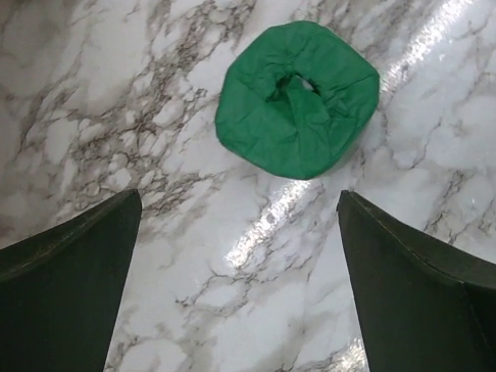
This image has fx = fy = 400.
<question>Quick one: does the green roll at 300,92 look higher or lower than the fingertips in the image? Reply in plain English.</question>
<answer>In the image, the green roll at 300,92 appears higher than the fingertips.</answer>
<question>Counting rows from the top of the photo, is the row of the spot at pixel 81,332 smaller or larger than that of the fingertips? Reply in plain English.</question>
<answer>The row number is larger for the spot at pixel 81,332.</answer>
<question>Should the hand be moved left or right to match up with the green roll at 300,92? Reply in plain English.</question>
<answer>Easy: right.</answer>
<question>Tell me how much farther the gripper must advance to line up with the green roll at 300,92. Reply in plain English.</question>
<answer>13.1 cm more.</answer>
